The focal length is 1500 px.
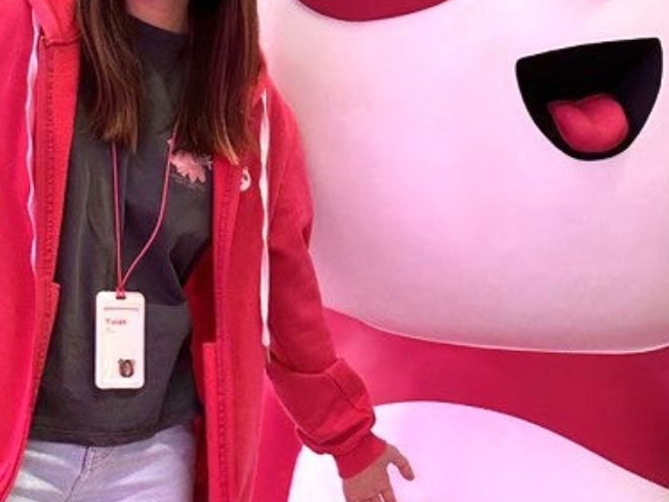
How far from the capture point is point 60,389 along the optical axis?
66.4 inches

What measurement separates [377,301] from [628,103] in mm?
457

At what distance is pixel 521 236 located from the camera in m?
1.98

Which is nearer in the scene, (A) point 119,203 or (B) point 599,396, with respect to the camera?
(A) point 119,203

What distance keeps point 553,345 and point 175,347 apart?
1.99ft

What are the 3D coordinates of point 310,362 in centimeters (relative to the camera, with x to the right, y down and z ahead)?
(-3, 15, 196)

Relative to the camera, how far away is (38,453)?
1688mm

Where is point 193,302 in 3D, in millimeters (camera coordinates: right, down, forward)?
(-172, 62, 1829)

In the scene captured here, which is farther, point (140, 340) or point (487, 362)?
point (487, 362)

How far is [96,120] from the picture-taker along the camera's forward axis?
66.3 inches

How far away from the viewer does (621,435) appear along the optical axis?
2.11 meters

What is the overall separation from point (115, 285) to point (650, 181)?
709 millimetres

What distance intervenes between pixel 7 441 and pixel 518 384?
0.77 meters

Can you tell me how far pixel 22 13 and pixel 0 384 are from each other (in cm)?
42

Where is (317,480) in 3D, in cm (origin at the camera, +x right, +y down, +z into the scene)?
(-3, 34, 221)

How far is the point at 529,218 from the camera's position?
6.44 feet

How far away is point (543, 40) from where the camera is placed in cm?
190

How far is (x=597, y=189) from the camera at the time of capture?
1.95 meters

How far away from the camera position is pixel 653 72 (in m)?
1.93

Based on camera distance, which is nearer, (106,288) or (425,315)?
(106,288)

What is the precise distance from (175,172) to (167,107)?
0.08 metres
